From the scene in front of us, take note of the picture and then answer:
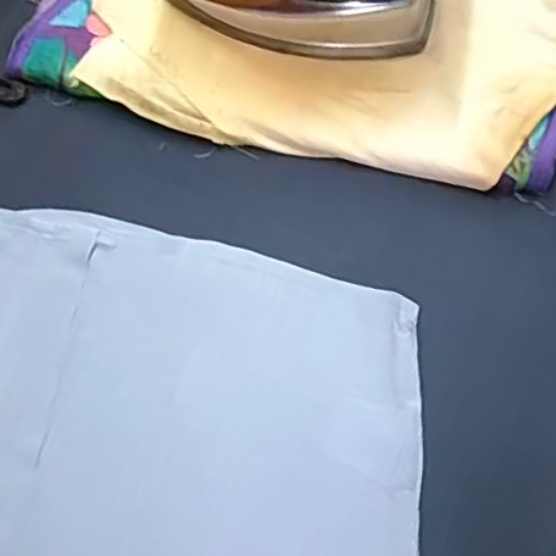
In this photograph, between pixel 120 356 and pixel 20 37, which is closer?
pixel 120 356

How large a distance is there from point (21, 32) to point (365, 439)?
40.2 cm

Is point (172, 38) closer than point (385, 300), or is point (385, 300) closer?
point (385, 300)

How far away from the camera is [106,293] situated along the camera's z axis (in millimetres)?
464

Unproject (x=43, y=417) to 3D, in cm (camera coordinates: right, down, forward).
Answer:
(-14.5, 8.6, 43.4)

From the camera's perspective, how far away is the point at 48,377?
1.457ft

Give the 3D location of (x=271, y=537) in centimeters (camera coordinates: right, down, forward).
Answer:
(-0.4, 15.3, 40.9)

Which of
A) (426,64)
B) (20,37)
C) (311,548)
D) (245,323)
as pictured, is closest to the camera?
(311,548)

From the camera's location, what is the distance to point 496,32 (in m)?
0.497

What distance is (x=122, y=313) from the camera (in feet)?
1.501

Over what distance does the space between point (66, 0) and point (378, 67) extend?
0.248m

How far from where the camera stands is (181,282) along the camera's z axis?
1.519 feet

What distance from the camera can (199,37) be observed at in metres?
0.519

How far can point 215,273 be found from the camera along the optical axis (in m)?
0.462

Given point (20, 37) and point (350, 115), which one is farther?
point (20, 37)

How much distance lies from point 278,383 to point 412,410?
0.083 metres

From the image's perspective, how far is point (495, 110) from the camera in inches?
18.43

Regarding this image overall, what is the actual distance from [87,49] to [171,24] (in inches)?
2.52

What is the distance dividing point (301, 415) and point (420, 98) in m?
0.233

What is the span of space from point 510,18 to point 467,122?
0.093 metres

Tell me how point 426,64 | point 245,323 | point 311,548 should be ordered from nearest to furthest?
point 311,548
point 245,323
point 426,64

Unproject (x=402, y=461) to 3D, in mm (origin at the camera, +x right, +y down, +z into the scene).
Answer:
(73, 108, 404)

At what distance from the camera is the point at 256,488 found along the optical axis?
418 millimetres
